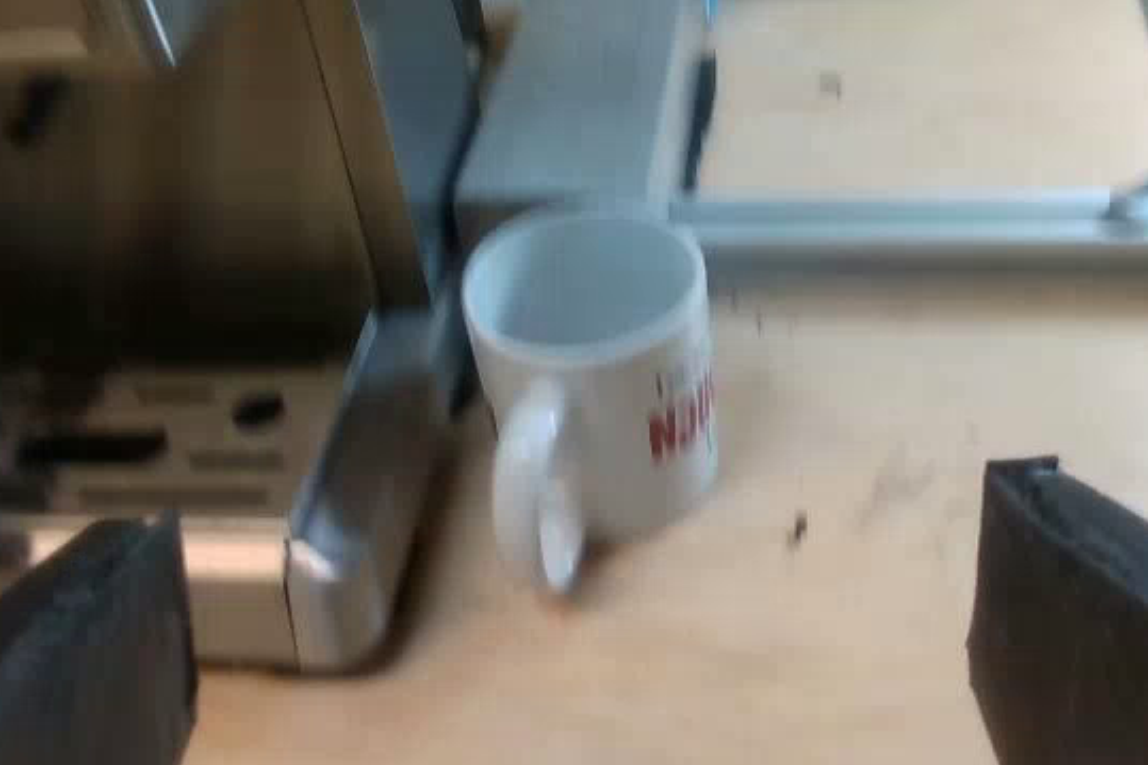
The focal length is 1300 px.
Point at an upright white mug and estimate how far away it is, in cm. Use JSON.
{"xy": [595, 378], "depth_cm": 39.7}
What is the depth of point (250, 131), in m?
0.458
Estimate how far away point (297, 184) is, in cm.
46.9
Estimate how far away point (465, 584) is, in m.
0.449
